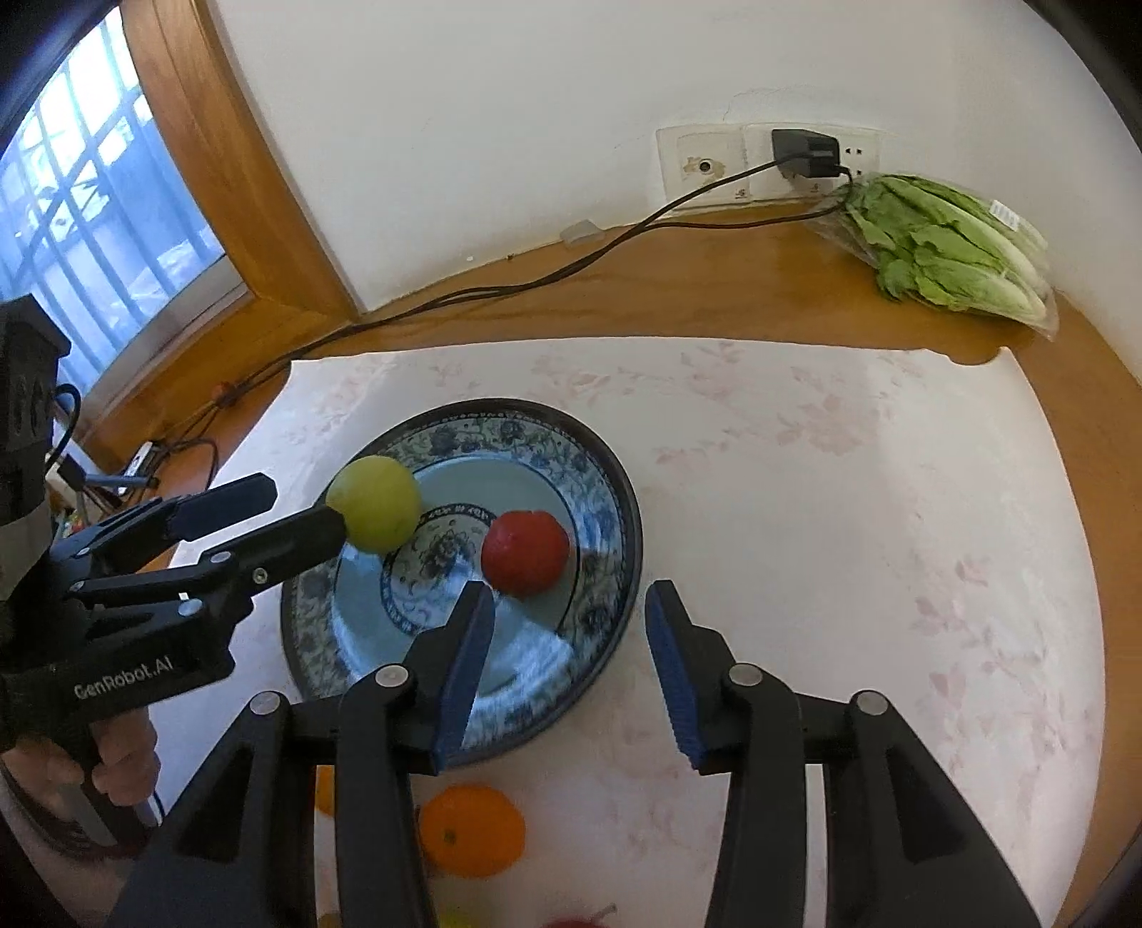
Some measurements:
Give me the signed offset of the apple from the camera along each of the axes x right, y forward, z up, in centimeters.
(-8.5, 17.5, -1.0)

